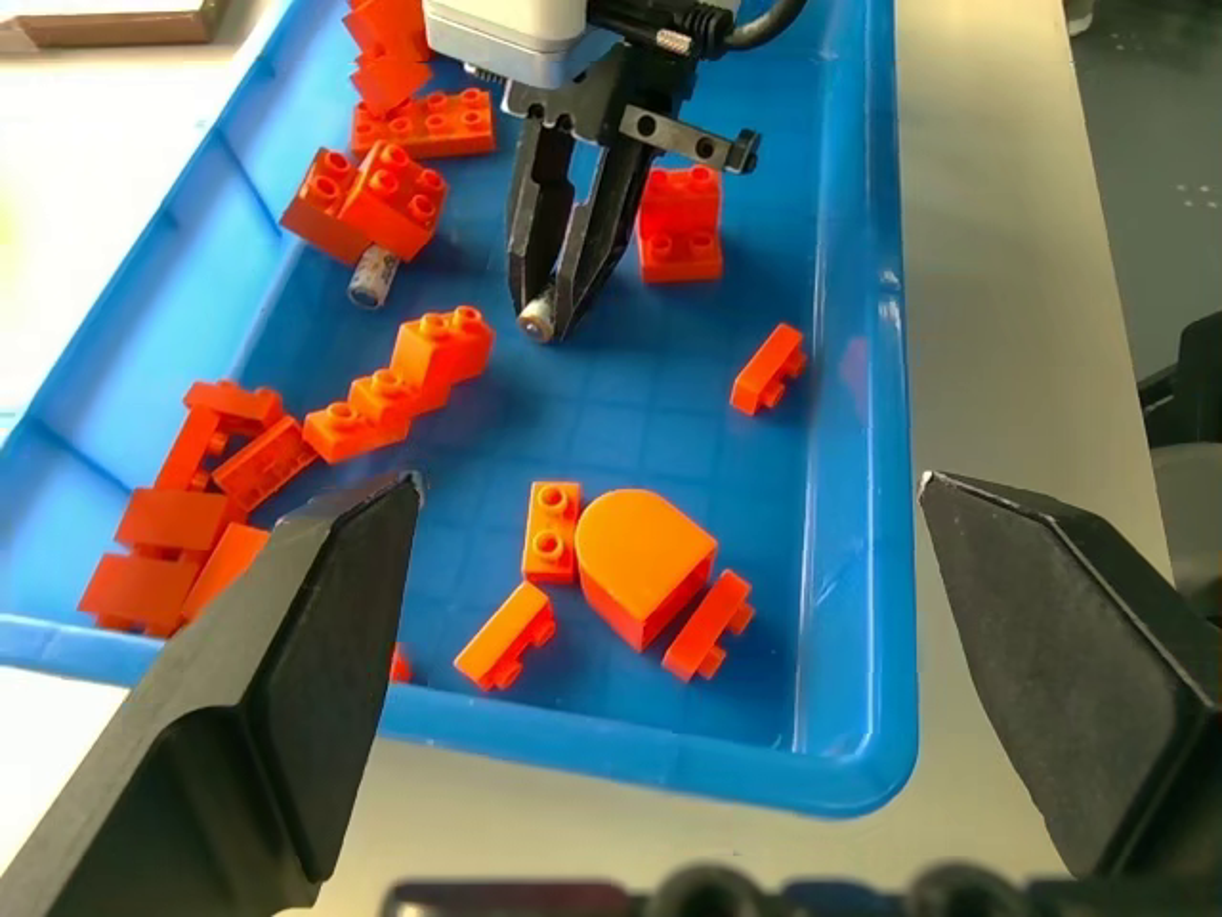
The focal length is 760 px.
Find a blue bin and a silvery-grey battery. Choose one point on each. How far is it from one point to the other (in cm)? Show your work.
Blue bin: pixel (804, 725), depth: about 19.5 cm
Silvery-grey battery: pixel (375, 268), depth: about 26.7 cm
Offset across the image: about 19.0 cm
Depth offset = 26.7 - 19.5 = 7.2 cm
Distance = sqrt(offset across the image^2 + depth offset^2) = sqrt(19.0^2 + 7.2^2) = 20.3 cm
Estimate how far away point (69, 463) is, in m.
0.199
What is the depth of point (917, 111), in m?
0.329
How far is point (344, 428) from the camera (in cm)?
22.3
